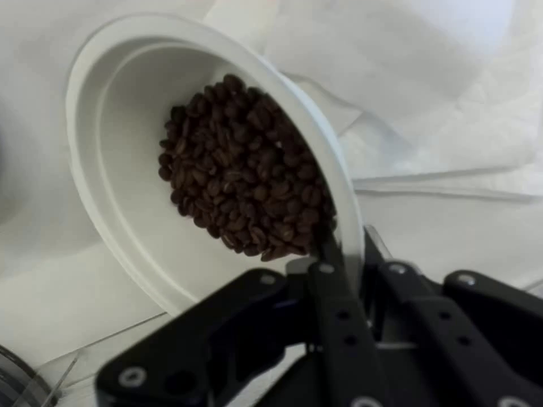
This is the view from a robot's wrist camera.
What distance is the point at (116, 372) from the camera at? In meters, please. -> 0.084 m
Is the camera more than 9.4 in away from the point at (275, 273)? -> no
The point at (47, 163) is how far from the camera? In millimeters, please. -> 248 mm
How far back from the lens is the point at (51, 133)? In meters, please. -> 0.237 m
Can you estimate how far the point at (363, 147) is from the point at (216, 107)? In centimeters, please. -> 7.2 cm
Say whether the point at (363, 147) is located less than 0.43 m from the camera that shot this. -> yes
